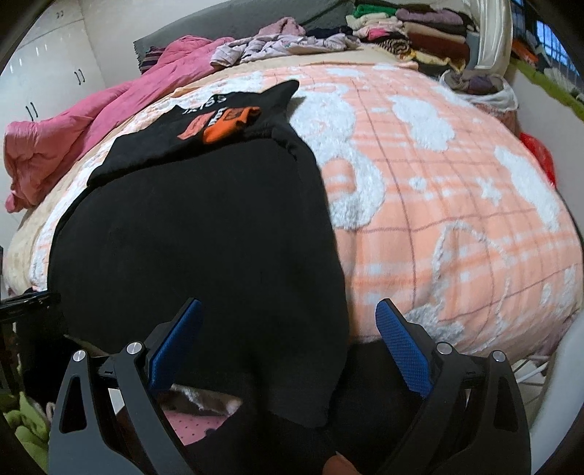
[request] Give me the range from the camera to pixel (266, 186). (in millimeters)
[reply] about 183mm
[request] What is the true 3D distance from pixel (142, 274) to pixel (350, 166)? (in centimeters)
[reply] about 20.3cm
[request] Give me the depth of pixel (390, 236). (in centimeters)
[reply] about 15.3cm
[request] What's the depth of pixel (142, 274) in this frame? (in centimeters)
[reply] about 15.5cm
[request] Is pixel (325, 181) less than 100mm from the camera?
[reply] nope
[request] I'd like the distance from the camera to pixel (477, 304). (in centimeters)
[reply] about 11.7cm
